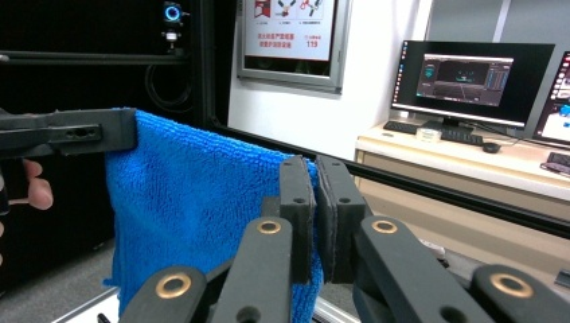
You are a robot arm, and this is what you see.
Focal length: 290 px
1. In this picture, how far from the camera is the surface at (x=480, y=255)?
Maybe 1186 mm.
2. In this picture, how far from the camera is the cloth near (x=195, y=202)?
Maybe 158 mm.
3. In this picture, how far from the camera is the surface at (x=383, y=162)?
Maybe 1292 mm.
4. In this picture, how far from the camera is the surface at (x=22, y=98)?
Maybe 1011 mm.
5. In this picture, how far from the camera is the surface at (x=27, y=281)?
Maybe 1309 mm.
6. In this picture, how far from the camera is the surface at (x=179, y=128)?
Maybe 162 mm.
